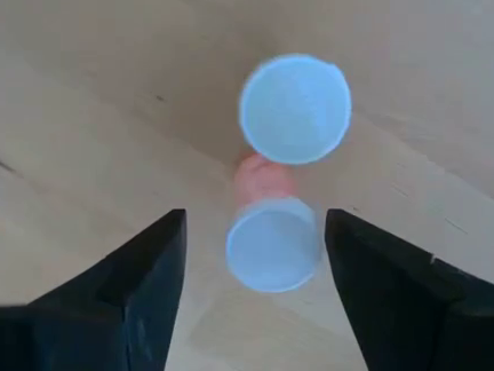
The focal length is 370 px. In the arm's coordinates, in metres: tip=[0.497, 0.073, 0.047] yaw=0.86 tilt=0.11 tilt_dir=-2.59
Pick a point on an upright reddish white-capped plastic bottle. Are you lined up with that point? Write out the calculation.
Upright reddish white-capped plastic bottle: pixel (272, 244)
Spot straight below the gripper: (259, 223)
Error right in the picture ≈ 0.004 m
Error up in the picture ≈ 0.002 m
Picture right, in the arm's axes = (cos(yaw), sin(yaw)) = (cos(0.86), sin(0.86)) = (0.652, 0.758)
Picture up, in the arm's axes = (-sin(yaw), cos(yaw)) = (-0.758, 0.652)
Move = error right * picture right + error up * picture up = 0.004 * (0.652, 0.758) + 0.002 * (-0.758, 0.652) = (0.001, 0.004) m
Goal = tip + move = (0.497, 0.073) + (0.001, 0.004) = (0.498, 0.077) m
Length of the move = sqrt(0.001^2 + 0.004^2) = 0.004 m
Lined up (within 0.02 m)? 0.004 < 0.02, so yes
